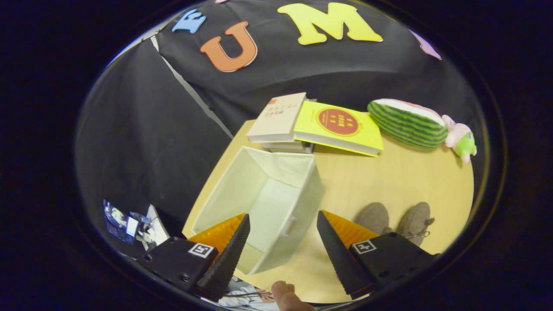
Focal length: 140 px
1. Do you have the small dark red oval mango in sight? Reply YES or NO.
NO
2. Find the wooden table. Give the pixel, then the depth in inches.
(389, 181), 11.7 inches
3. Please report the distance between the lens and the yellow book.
15.0 inches
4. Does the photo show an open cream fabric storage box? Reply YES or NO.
YES
